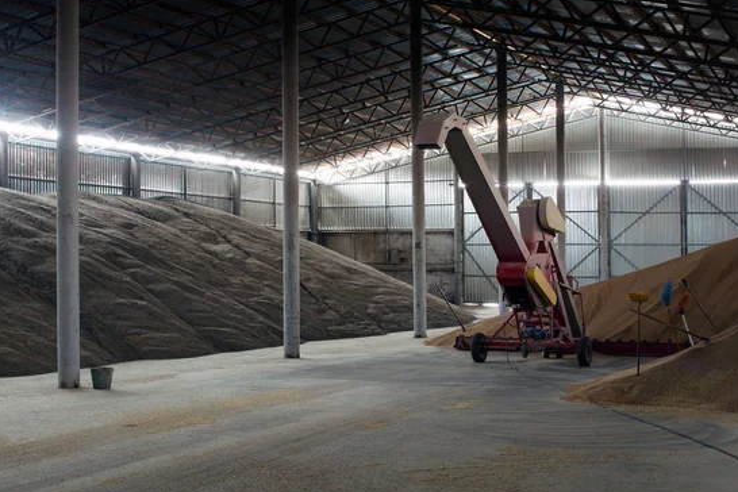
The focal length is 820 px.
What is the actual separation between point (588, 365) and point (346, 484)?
35.9 feet

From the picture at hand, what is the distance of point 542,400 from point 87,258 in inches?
542

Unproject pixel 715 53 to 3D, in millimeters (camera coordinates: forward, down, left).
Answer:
(25590, -6030, -10854)

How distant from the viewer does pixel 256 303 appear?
81.5ft

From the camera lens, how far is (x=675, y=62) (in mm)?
28673

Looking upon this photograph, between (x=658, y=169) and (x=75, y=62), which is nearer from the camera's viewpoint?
(x=75, y=62)

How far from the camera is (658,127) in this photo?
1730 inches

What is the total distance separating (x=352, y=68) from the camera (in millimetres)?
32455

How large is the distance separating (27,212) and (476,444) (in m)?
18.0

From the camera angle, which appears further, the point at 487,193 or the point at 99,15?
the point at 99,15

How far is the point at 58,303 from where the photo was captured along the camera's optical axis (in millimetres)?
14138

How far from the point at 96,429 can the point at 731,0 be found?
56.2 feet

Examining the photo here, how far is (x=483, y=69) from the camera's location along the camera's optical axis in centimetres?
3391

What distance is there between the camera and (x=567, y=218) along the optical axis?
44.4m

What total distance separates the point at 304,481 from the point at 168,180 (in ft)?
122

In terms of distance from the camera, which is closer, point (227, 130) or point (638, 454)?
point (638, 454)

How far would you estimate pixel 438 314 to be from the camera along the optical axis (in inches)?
1236

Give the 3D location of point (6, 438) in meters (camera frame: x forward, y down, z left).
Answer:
(9.60, 2.24, 4.22)

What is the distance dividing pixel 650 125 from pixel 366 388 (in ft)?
115

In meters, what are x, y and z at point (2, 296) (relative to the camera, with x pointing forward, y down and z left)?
(17.93, 1.10, 7.95)

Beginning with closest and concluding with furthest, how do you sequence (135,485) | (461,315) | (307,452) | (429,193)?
(135,485) → (307,452) → (461,315) → (429,193)

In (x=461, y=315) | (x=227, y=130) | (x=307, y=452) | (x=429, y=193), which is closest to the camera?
(x=307, y=452)

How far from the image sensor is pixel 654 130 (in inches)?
1731
